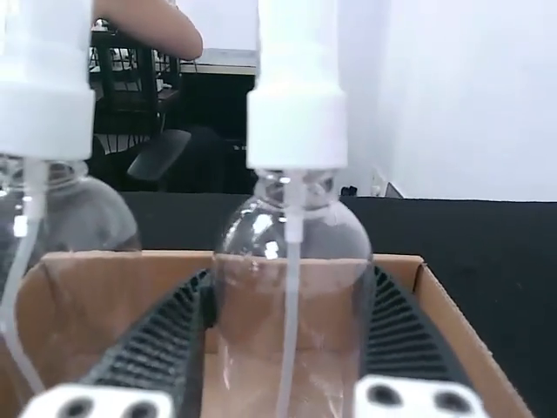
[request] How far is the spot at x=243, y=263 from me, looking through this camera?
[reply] approx. 10.6 cm
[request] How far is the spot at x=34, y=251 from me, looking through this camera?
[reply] approx. 10.4 cm
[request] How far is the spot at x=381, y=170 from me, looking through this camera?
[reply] approx. 135.1 cm
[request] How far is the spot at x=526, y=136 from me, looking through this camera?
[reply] approx. 67.9 cm
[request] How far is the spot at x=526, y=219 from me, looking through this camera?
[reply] approx. 30.8 cm
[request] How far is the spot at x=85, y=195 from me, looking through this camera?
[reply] approx. 11.4 cm
